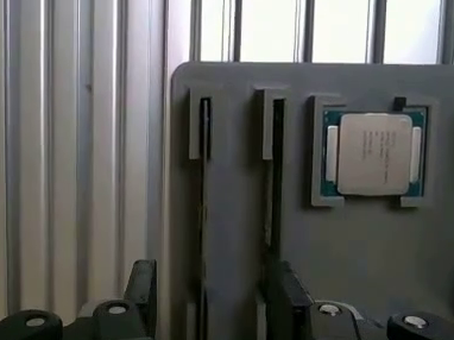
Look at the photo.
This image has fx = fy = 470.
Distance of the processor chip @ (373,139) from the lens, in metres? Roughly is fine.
0.24
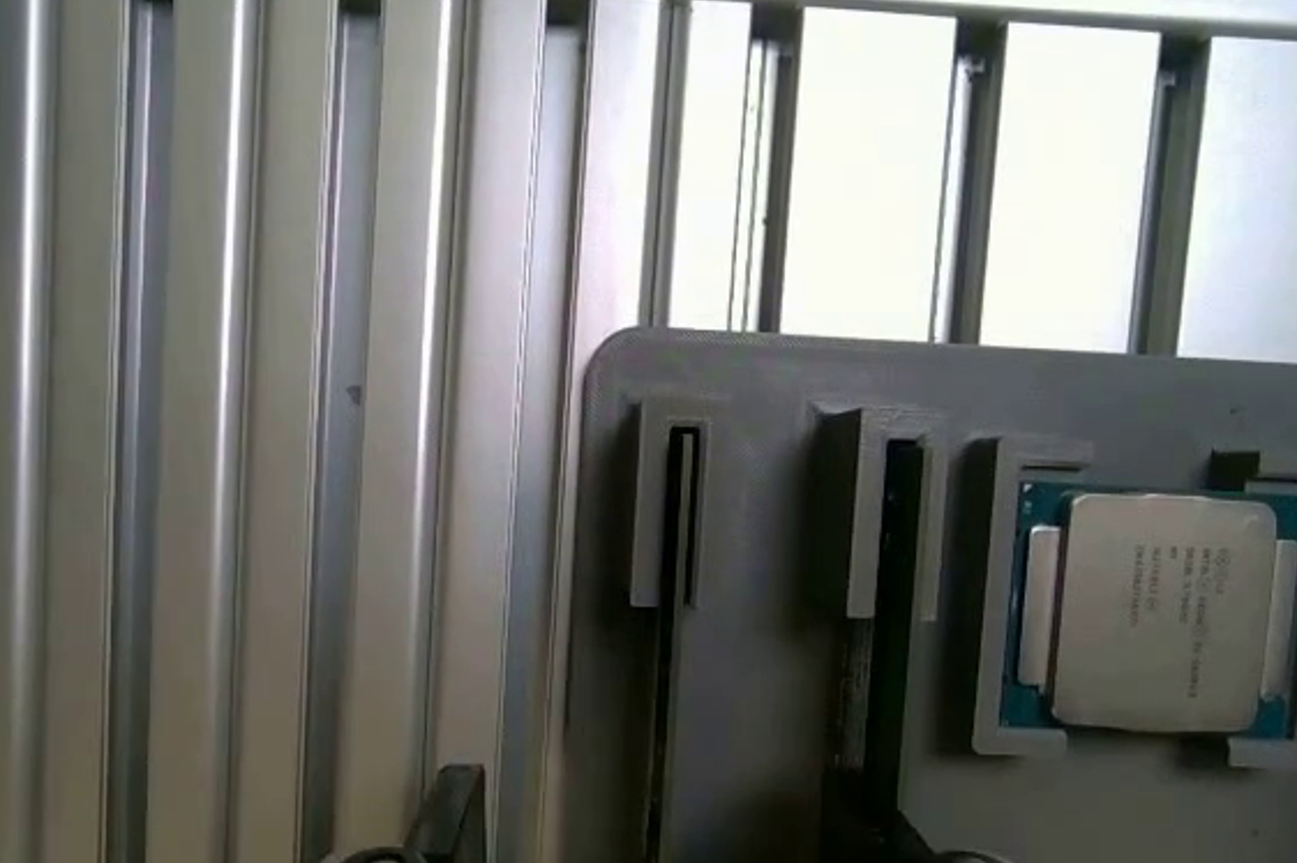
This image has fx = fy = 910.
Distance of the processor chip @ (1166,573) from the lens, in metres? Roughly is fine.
0.16
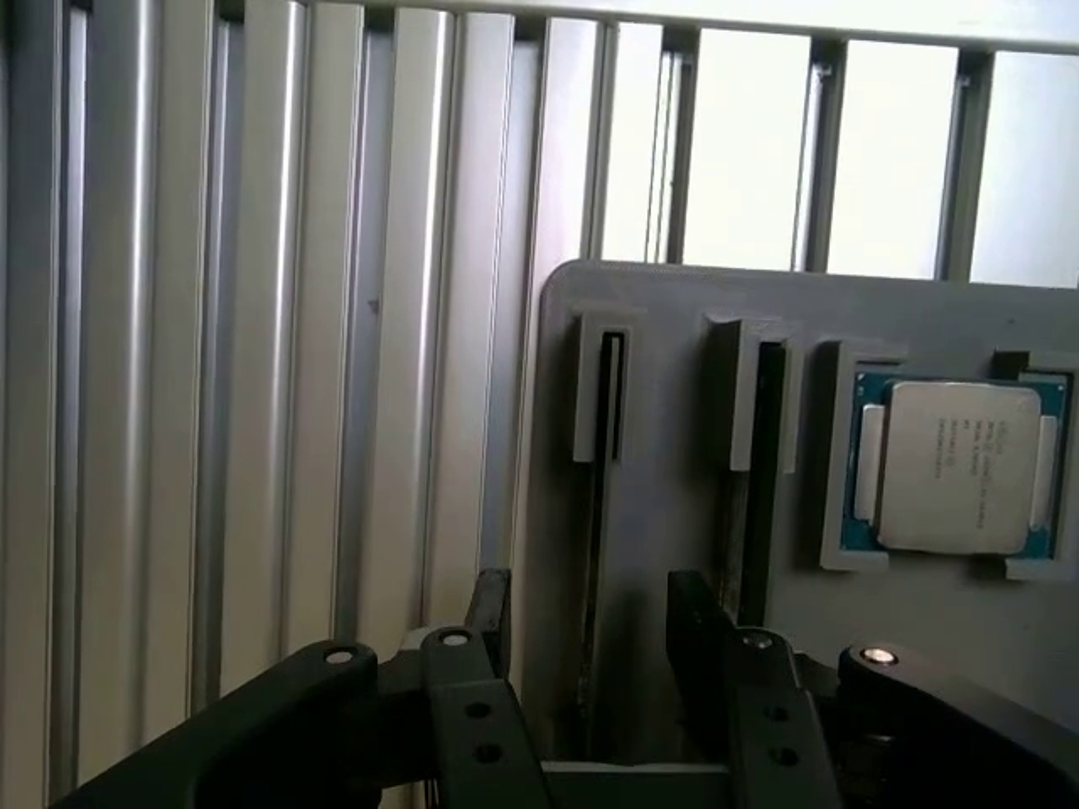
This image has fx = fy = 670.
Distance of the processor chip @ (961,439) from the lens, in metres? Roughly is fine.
0.16
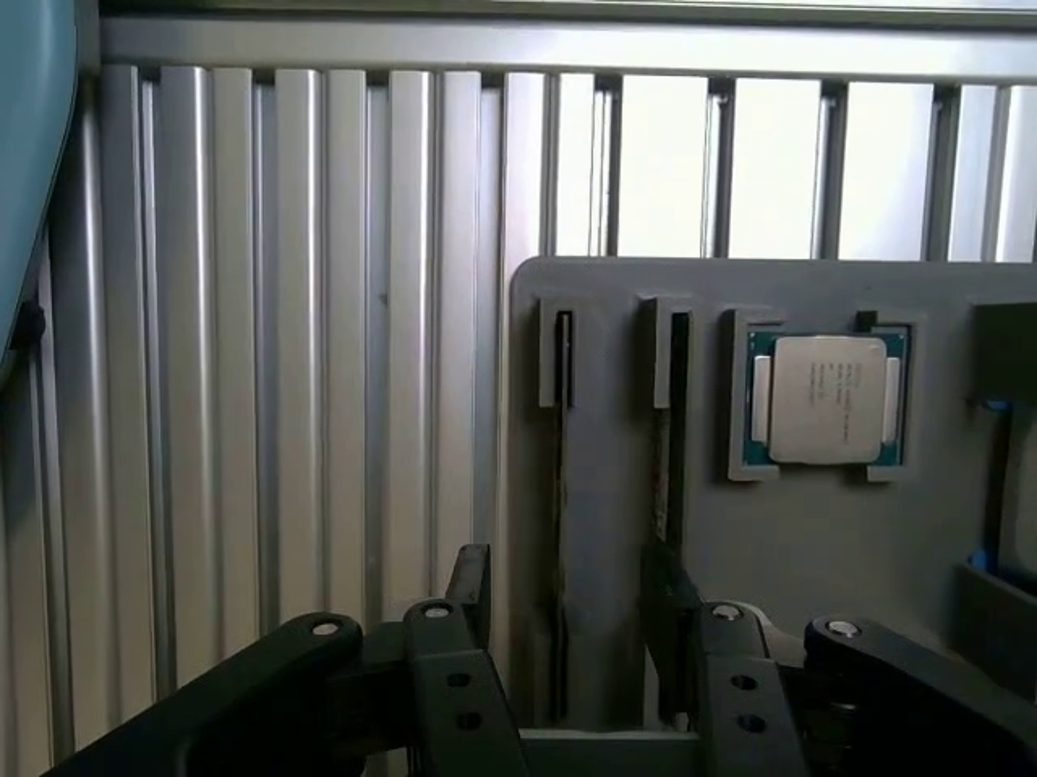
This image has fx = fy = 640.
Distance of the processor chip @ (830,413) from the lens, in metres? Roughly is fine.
0.21
